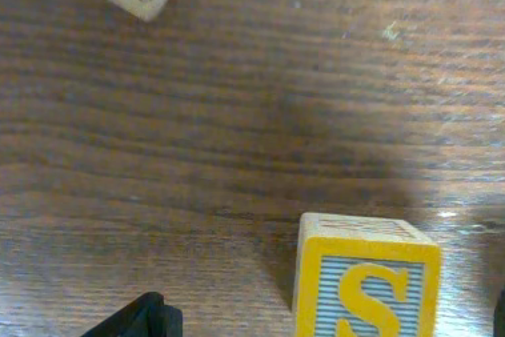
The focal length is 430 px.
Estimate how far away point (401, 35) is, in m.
0.121
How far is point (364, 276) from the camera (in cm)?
9.0
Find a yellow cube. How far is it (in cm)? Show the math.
Position in the image: (367, 276)
Endpoints: (294, 292), (436, 303)
Size in pixels = √((436 - 294)² + (303 - 292)²) = 142 px
Real size ≈ 3.0 cm
Depth = focal length · real size / size in pixels = 430 · 3.0 / 142 = 9.1 cm
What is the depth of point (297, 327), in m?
0.090
